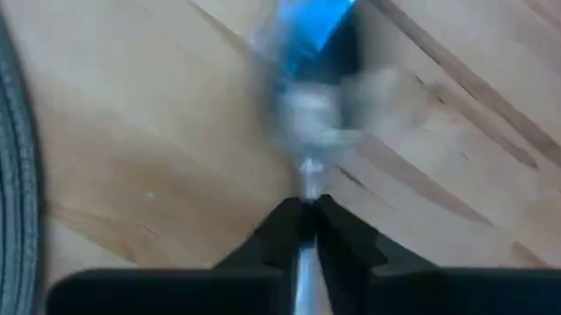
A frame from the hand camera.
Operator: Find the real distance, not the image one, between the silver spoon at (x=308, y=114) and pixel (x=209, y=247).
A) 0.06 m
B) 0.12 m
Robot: A) 0.06 m
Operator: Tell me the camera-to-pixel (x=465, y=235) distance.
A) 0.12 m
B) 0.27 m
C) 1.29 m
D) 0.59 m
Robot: A) 0.12 m
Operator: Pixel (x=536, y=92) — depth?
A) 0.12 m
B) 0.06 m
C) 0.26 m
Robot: A) 0.12 m
